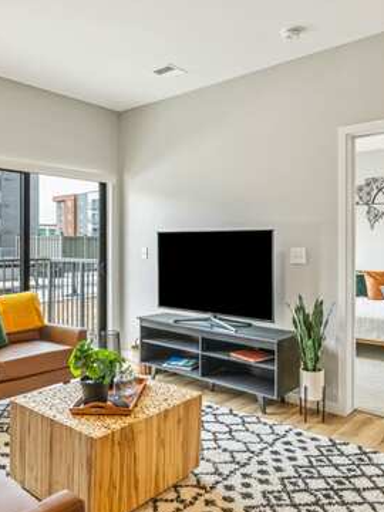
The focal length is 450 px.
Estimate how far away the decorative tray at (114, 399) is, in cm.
216.6
